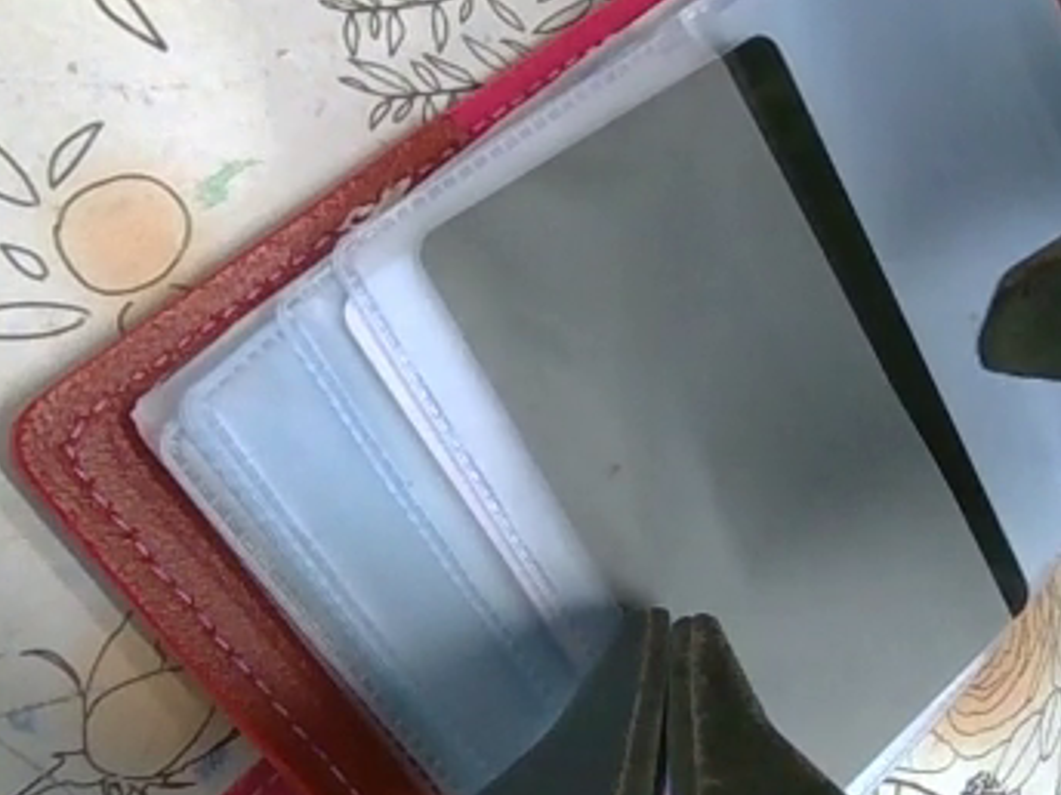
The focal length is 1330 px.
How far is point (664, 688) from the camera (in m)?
0.120
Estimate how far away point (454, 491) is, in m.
0.138
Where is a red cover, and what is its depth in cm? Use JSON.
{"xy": [134, 528], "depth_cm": 12.3}
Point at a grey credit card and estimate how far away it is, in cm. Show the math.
Location: (698, 368)
Edges: (587, 139), (916, 714)
Span in pixels = √((916 − 587)² + (714 − 139)²) = 662 px
Real span ≈ 8.5 cm
Depth = focal length × real span ÷ span in pixels = 1330 × 8.5 ÷ 662 = 17.1 cm
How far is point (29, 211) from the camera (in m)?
0.122
